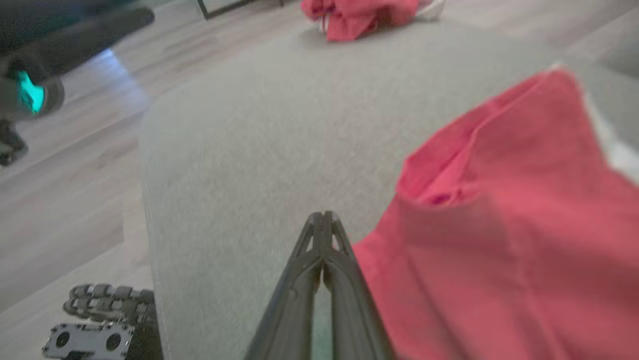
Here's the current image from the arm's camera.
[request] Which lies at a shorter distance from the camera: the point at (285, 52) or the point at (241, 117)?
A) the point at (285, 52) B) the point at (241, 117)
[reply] B) the point at (241, 117)
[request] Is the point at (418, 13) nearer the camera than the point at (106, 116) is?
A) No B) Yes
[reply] B) Yes
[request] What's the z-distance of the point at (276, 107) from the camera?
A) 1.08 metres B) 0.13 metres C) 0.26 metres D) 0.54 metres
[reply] C) 0.26 metres
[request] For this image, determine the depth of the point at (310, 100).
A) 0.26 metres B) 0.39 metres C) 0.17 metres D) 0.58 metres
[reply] A) 0.26 metres
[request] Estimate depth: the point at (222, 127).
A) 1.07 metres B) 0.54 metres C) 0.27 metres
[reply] C) 0.27 metres
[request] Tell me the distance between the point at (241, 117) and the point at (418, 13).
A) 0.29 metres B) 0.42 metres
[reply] A) 0.29 metres
